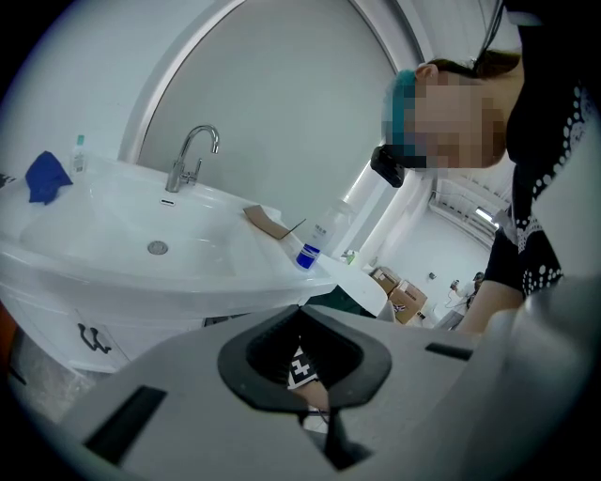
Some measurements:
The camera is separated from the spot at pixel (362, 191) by 131.4 cm.
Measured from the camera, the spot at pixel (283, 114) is 65.0 cm away.
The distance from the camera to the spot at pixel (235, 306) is 24.3 cm.
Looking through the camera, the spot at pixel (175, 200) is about 39.5 cm away.
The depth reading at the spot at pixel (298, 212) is 115.2 cm.
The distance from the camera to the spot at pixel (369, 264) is 268.2 cm.
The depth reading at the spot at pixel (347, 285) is 96.9 cm.
